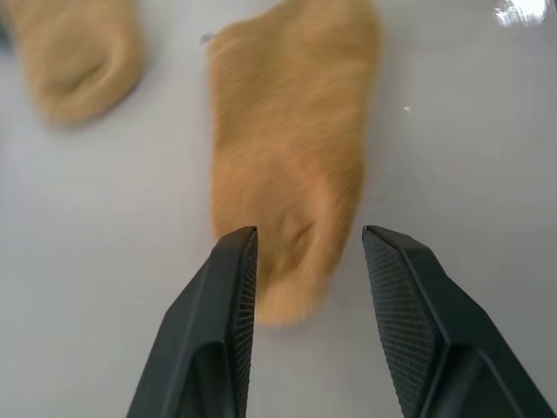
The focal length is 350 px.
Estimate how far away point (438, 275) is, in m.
0.070
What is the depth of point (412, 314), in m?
0.068
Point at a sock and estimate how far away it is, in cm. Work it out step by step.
Location: (80, 48)
Edge pixels: (23, 61), (141, 61)
Span in the image = 141 - 23 = 118 px
Real span: about 6.6 cm
Distance = focal length * real span / span in the image = 350 * 6.6 / 118 = 19.6 cm
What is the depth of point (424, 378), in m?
0.063
